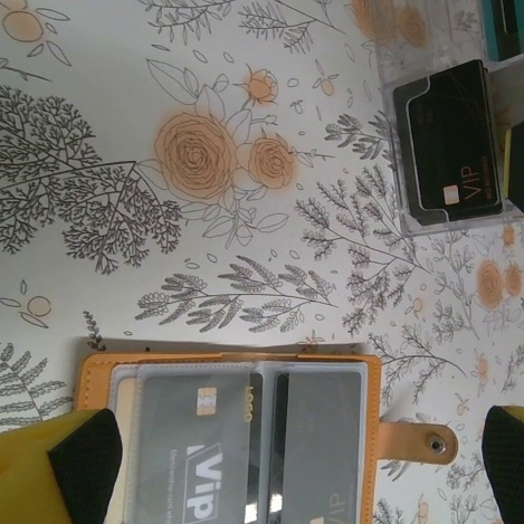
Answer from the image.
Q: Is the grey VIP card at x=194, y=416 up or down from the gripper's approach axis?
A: Down
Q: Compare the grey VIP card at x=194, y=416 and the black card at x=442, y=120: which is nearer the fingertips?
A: The grey VIP card
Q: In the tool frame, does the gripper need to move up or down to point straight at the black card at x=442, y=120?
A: Up
